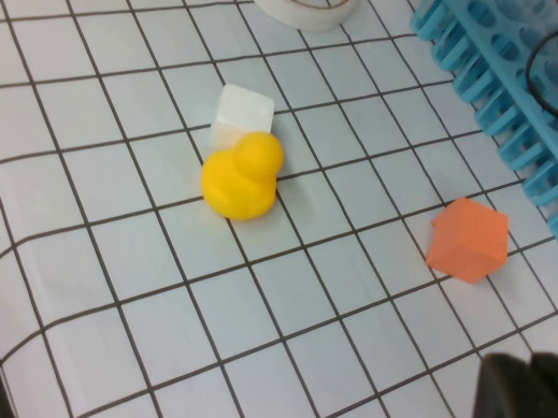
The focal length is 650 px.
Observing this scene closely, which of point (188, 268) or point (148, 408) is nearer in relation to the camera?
point (148, 408)

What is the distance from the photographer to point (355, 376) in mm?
375

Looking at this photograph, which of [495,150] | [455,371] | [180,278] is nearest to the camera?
[180,278]

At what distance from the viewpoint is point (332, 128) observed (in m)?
0.46

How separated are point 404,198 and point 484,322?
0.10m

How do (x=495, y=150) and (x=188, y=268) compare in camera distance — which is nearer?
(x=188, y=268)

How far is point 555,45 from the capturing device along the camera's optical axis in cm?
48.6

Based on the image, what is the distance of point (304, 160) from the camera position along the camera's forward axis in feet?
1.42

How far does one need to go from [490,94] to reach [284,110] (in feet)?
0.57

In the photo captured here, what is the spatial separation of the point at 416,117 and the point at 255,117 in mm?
146

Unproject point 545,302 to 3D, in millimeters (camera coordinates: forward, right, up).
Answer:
(459, 184, -65)

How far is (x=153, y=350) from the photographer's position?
13.33 inches

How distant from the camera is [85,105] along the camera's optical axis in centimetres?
39.1

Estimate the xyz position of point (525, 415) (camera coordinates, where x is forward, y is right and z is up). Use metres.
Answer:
(0.091, 0.034, -0.028)

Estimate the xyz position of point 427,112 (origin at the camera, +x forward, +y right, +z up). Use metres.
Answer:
(0.497, 0.112, 0.073)

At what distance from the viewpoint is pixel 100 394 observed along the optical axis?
319mm

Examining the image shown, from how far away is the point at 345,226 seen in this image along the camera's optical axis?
16.59 inches

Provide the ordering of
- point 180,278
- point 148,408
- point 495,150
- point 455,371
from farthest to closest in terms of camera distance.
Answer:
1. point 495,150
2. point 455,371
3. point 180,278
4. point 148,408

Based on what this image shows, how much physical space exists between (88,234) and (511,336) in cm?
27.7

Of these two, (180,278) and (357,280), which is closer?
(180,278)

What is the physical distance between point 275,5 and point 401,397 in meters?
0.28

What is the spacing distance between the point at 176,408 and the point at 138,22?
10.02 inches

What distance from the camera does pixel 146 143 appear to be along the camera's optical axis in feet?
1.30
